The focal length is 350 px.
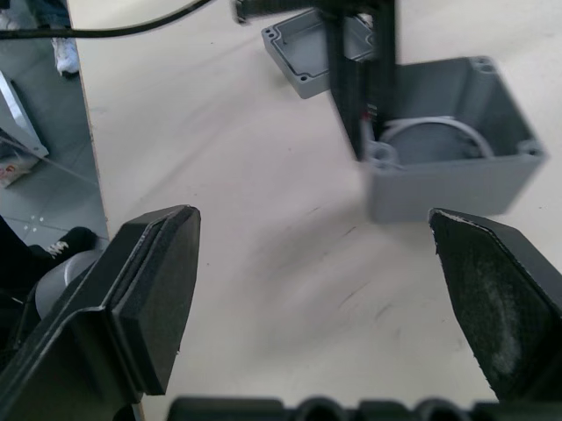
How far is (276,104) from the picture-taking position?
0.777ft

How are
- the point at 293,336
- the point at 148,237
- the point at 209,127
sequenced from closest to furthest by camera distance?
the point at 148,237
the point at 293,336
the point at 209,127

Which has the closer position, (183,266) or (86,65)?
(183,266)

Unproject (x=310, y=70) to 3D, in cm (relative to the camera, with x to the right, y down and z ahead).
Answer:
(1.9, -9.8, 24.3)

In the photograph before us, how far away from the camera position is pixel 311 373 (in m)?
0.149

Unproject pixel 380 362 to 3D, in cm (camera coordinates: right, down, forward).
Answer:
(4.1, 6.5, 14.5)

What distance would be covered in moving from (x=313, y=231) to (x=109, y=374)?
0.133m

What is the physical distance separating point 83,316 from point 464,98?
0.632 feet

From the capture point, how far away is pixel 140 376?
0.064 metres

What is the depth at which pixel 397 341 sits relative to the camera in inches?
5.79

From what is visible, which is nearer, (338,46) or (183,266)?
(183,266)

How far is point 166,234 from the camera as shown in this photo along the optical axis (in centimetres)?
7.4

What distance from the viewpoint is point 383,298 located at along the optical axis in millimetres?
159

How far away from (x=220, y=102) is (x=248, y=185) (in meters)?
0.080

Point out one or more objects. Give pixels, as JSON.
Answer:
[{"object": "box", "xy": [440, 167]}]

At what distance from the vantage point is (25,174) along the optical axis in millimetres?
1125

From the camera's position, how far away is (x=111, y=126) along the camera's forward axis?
259 mm

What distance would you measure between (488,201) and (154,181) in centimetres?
18.9
